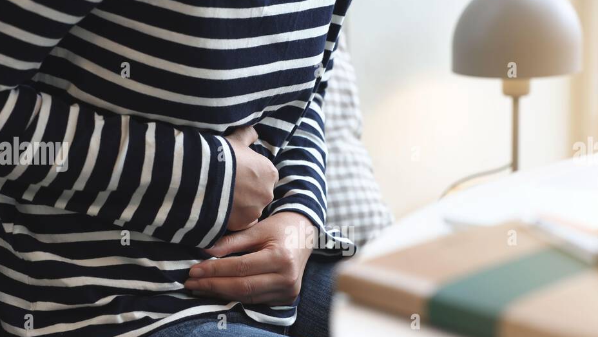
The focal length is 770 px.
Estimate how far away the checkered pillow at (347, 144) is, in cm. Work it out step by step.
Opposite edges: (341, 36), (389, 225)
Actual size ~ 33.1 cm
Apparent size = sqrt((389 - 341)**2 + (225 - 36)**2) = 195 px
Distance = focal length * actual size / apparent size = 770 * 33.1 / 195 = 130.7 cm
